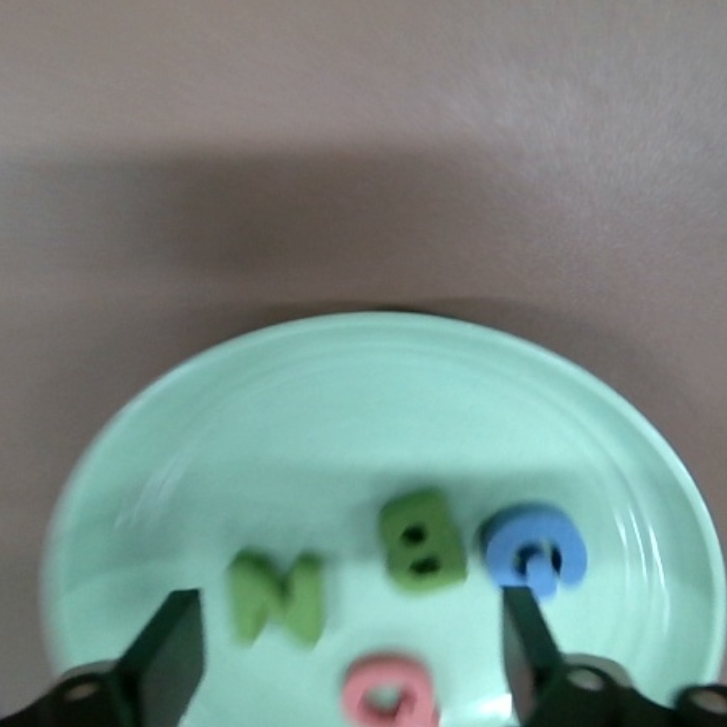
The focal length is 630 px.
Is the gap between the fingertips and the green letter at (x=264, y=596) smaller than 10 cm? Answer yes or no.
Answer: Yes
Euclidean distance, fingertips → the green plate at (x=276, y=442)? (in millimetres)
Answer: About 55 mm.
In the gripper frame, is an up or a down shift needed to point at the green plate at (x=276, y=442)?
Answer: Up.
